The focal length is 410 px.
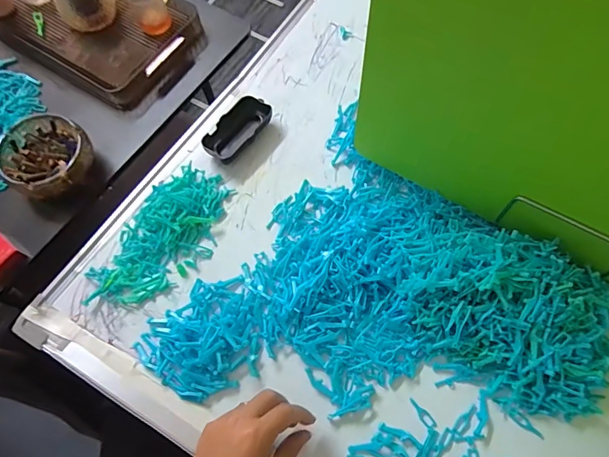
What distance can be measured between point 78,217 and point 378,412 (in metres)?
0.595

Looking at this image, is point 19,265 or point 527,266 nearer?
point 527,266

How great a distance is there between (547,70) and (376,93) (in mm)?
228

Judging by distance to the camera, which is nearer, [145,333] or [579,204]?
[145,333]

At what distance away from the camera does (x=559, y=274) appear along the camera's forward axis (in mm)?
439

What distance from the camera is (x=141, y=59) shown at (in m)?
0.804

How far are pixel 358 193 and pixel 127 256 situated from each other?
30.9 cm

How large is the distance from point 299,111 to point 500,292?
0.384m

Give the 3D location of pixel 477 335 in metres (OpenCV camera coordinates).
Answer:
(0.196, 0.121, 0.444)

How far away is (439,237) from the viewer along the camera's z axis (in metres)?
0.480

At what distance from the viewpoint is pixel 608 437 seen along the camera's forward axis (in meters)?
0.411

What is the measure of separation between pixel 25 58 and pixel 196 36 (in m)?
0.331

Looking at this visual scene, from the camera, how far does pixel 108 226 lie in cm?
56.4

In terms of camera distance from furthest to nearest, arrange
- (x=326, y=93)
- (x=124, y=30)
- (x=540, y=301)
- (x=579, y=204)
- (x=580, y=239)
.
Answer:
(x=124, y=30) > (x=326, y=93) > (x=579, y=204) > (x=580, y=239) > (x=540, y=301)

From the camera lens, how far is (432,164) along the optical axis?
0.611 metres

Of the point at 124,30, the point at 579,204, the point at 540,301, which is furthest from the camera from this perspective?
the point at 124,30

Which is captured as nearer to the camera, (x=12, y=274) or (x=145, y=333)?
(x=145, y=333)

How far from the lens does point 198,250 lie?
541 mm

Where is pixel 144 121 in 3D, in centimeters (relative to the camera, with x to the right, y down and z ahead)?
(-28.7, -18.7, 80.1)

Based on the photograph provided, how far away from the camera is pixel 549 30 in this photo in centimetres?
55.9

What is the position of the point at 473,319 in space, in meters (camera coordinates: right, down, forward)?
(0.191, 0.104, 0.445)

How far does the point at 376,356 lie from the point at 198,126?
416 millimetres

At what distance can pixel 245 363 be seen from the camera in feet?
1.534
